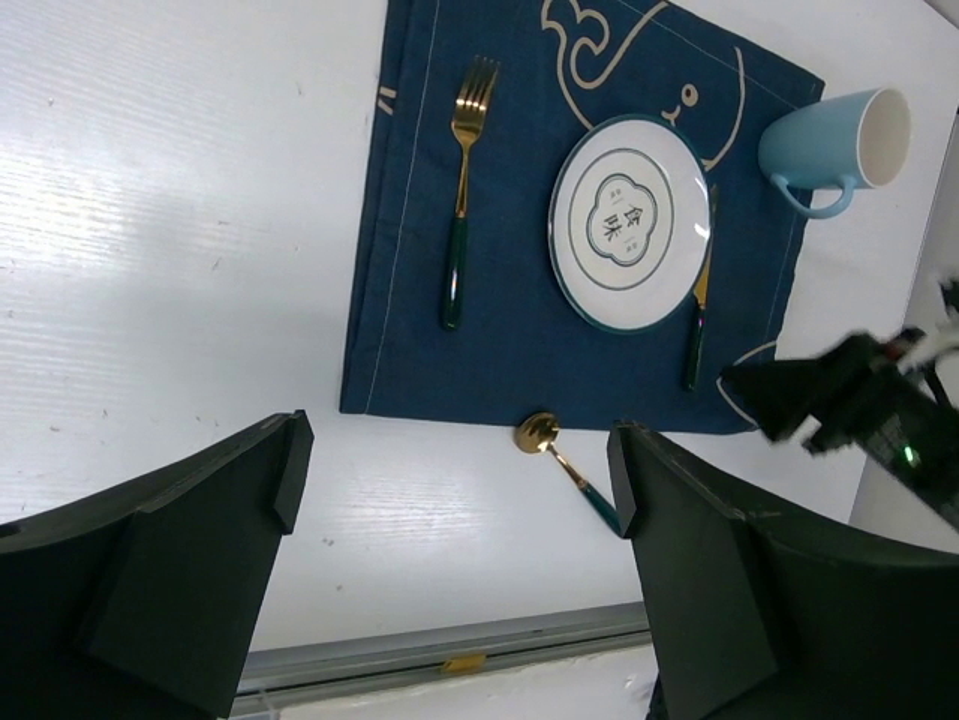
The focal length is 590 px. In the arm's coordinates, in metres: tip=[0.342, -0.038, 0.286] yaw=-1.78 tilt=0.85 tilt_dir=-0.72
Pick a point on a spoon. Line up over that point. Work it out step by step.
Spoon: pixel (537, 434)
Going straight down, the gripper lands at: (269, 329)
Gap right in the image ≈ 0.207 m
Gap up in the image ≈ -0.096 m
Image right, in the arm's axes = (cos(yaw), sin(yaw)) = (cos(-1.78), sin(-1.78)) = (-0.208, -0.978)
Image up, in the arm's axes = (-sin(yaw), cos(yaw)) = (0.978, -0.208)
Move = gap right * image right + gap up * image up = 0.207 * (-0.208, -0.978) + (-0.096) * (0.978, -0.208) = (-0.137, -0.182) m
New position = tip + move = (0.342, -0.038) + (-0.137, -0.182) = (0.205, -0.220) m
Distance to move = sqrt((-0.137)^2 + (-0.182)^2) = 0.228 m
Lined up before moving (within 0.02 m)? 0.228 >= 0.02, so no
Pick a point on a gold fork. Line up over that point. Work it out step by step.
Gold fork: pixel (481, 75)
Going straight down, the gripper lands at: (269, 329)
Gap right in the image ≈ 0.150 m
Gap up in the image ≈ 0.176 m
Image right, in the arm's axes = (cos(yaw), sin(yaw)) = (cos(-1.78), sin(-1.78)) = (-0.208, -0.978)
Image up, in the arm's axes = (-sin(yaw), cos(yaw)) = (0.978, -0.208)
Move = gap right * image right + gap up * image up = 0.150 * (-0.208, -0.978) + 0.176 * (0.978, -0.208) = (0.141, -0.183) m
New position = tip + move = (0.342, -0.038) + (0.141, -0.183) = (0.483, -0.221) m
Distance to move = sqrt(0.141^2 + (-0.183)^2) = 0.231 m
Lined up before moving (within 0.02 m)? 0.231 >= 0.02, so no
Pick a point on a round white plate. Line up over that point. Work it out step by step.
Round white plate: pixel (631, 195)
Going straight down, the gripper lands at: (269, 329)
Gap right in the image ≈ 0.297 m
Gap up in the image ≈ 0.102 m
Image right, in the arm's axes = (cos(yaw), sin(yaw)) = (cos(-1.78), sin(-1.78)) = (-0.208, -0.978)
Image up, in the arm's axes = (-sin(yaw), cos(yaw)) = (0.978, -0.208)
Move = gap right * image right + gap up * image up = 0.297 * (-0.208, -0.978) + 0.102 * (0.978, -0.208) = (0.038, -0.312) m
New position = tip + move = (0.342, -0.038) + (0.038, -0.312) = (0.380, -0.350) m
Distance to move = sqrt(0.038^2 + (-0.312)^2) = 0.314 m
Lined up before moving (within 0.02 m)? 0.314 >= 0.02, so no
